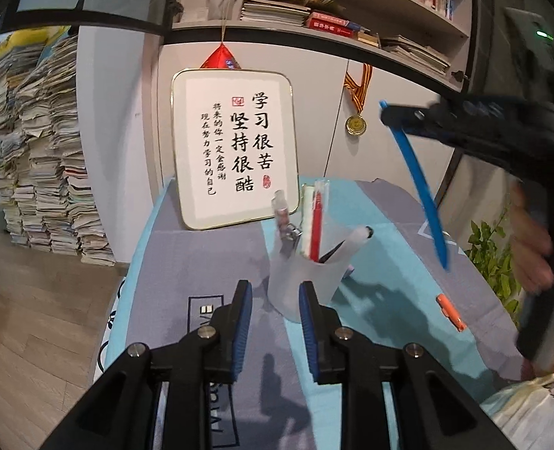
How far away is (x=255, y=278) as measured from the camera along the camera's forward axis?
27.6cm

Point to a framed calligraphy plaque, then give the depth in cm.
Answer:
[235,151], 32.8 cm

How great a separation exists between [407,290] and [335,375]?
278mm

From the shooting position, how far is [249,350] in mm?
200

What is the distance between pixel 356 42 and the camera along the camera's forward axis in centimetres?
49.5

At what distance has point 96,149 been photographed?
20.12 inches

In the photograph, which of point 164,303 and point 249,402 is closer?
point 249,402

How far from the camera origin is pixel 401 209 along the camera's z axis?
0.469 m

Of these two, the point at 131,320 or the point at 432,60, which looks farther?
the point at 432,60

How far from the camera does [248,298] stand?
109 mm

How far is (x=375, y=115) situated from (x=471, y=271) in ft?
1.725

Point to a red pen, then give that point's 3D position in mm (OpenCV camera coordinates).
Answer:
[316, 224], at (38, -1, 226)

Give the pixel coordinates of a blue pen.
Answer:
(417, 181)

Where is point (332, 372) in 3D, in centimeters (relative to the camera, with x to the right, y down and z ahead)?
(1.8, 4.6, 6.2)

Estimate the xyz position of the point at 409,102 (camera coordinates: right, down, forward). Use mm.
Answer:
(431, -401, 600)

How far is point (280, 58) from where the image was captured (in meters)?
0.504

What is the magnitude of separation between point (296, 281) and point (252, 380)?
0.328ft

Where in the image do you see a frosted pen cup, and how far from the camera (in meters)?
(285, 287), 0.212 meters

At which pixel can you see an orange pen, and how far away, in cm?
(451, 312), 24.3 cm

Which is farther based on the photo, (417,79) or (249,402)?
(417,79)

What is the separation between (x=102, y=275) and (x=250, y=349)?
0.944 m

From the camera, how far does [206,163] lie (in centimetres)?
31.3
